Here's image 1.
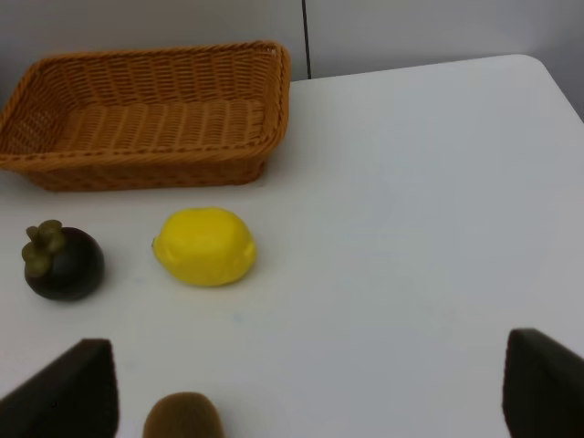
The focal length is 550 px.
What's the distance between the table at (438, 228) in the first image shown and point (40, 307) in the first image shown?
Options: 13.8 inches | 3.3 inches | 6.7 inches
13.8 inches
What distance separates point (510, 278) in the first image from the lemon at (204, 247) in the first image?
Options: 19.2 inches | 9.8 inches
9.8 inches
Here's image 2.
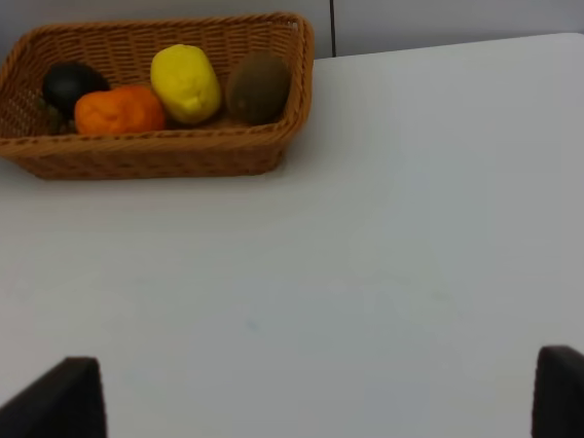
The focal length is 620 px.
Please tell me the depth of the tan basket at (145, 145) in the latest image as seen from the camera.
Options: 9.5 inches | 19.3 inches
19.3 inches
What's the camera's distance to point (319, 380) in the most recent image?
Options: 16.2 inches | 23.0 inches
16.2 inches
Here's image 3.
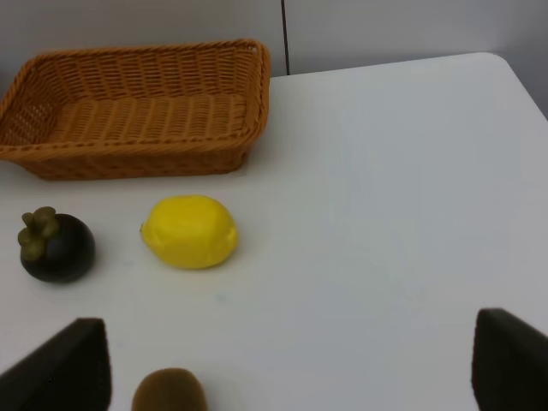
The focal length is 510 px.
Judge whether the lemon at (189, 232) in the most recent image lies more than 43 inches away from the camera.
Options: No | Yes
No
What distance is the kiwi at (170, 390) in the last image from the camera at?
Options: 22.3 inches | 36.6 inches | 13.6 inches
13.6 inches
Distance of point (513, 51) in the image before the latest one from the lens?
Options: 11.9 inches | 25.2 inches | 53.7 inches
25.2 inches
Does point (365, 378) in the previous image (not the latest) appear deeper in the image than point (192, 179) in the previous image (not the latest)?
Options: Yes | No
No
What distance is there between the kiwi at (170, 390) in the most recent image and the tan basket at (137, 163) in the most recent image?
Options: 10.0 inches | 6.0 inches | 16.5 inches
10.0 inches
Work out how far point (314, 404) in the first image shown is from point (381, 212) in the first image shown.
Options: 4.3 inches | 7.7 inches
7.7 inches
